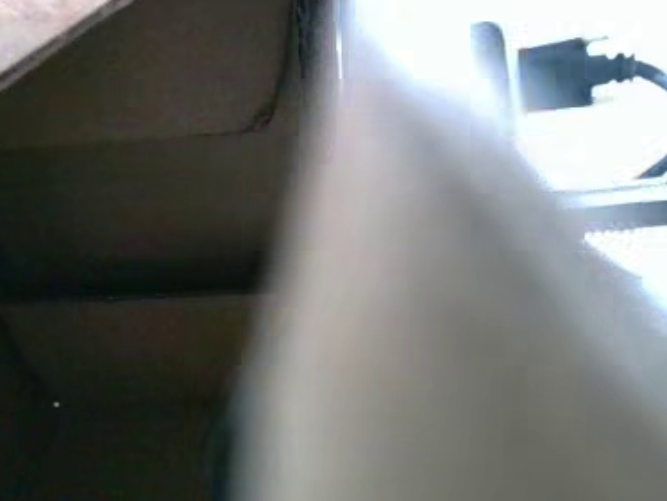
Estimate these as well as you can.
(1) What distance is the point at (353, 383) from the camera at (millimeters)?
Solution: 95
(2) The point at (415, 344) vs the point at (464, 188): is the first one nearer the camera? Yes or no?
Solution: Yes.
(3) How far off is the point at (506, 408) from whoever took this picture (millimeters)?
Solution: 90
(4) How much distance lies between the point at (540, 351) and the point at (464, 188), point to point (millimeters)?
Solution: 33
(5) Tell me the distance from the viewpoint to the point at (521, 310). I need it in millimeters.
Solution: 104
